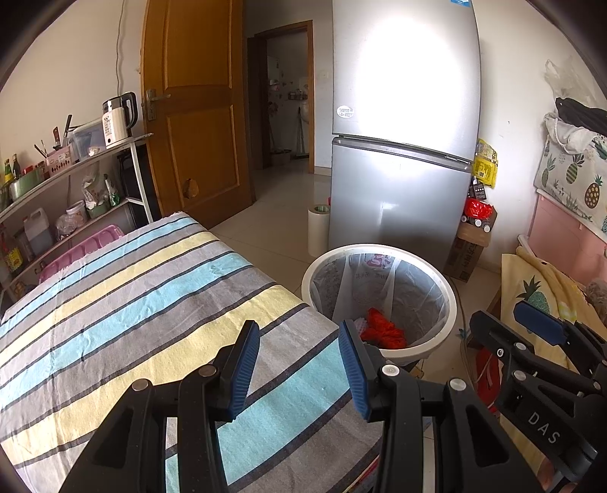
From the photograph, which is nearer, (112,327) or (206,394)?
(206,394)

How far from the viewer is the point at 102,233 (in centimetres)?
86.2

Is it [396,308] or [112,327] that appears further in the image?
[396,308]

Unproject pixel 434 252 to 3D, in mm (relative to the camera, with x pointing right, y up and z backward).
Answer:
(475, 45, -732)

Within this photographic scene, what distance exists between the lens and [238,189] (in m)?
1.630

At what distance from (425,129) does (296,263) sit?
856mm

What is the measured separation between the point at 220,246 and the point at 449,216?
0.684 metres

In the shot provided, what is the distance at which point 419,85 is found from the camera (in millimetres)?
464

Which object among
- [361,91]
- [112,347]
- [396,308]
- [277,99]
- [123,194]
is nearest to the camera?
[112,347]

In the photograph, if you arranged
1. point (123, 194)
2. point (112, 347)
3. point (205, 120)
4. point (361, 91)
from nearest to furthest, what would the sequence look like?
point (112, 347), point (361, 91), point (123, 194), point (205, 120)

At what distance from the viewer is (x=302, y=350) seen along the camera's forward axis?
0.677 feet

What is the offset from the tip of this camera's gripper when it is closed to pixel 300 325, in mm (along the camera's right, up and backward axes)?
(-1, -27, -100)

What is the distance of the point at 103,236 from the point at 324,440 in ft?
4.066

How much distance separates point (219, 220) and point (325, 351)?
5.025 feet

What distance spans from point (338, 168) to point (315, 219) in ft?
1.179

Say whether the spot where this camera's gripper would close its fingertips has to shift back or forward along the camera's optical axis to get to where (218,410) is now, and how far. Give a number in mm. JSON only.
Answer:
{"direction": "back", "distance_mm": 68}

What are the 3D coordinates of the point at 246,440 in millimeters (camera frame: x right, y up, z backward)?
(-41, -132, -135)

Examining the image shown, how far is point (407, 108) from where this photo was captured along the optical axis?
1.736 feet

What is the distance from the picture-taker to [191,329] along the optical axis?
0.223 metres

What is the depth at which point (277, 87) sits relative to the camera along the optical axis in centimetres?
273.5

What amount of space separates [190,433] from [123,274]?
36.6 cm

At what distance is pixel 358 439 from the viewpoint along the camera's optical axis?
13.4cm

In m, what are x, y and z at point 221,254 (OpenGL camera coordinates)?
(-0.120, 0.016, -0.339)

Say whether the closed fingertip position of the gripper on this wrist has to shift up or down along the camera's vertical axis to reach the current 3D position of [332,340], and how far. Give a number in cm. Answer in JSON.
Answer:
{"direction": "down", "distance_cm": 3.8}

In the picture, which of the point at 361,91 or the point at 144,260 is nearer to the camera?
the point at 144,260

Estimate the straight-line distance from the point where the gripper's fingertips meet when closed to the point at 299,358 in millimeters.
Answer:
85

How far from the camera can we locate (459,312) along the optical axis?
2.819 ft
